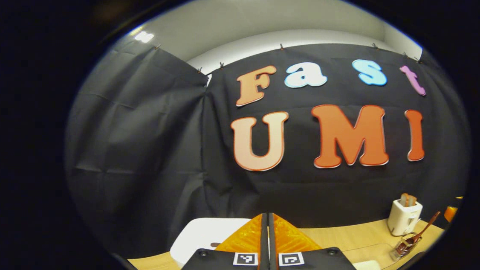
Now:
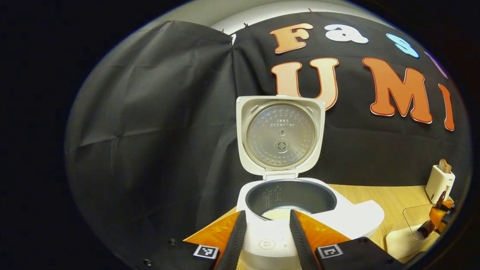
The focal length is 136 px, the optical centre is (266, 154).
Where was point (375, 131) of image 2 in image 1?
[322, 181]
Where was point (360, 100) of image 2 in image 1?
[305, 156]
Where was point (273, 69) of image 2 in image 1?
[232, 124]
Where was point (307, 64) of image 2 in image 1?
[261, 119]
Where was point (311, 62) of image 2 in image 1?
[264, 118]
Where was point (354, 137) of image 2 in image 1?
[300, 189]
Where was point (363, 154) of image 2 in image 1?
[311, 203]
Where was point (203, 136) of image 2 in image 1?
[170, 183]
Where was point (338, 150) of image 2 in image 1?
[285, 201]
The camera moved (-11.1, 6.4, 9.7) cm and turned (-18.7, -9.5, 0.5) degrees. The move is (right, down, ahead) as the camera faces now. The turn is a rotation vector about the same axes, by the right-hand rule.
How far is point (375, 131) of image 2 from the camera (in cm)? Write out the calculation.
Same point in image 1: (322, 181)
Lens distortion: too large to triangulate
Estimated depth ≈ 41.4 cm
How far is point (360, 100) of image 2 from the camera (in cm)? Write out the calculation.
Same point in image 1: (305, 156)
Lens distortion: too large to triangulate
Estimated depth ≈ 40.4 cm
